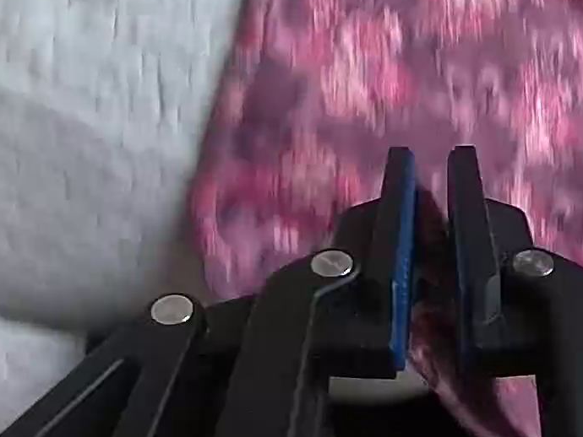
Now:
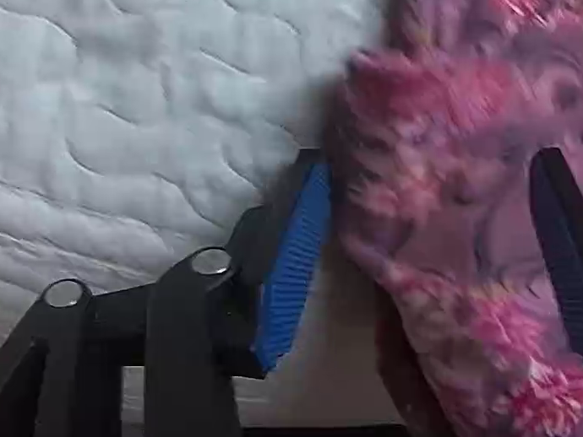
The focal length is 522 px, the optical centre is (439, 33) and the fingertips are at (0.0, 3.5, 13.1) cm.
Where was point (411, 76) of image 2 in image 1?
[246, 54]
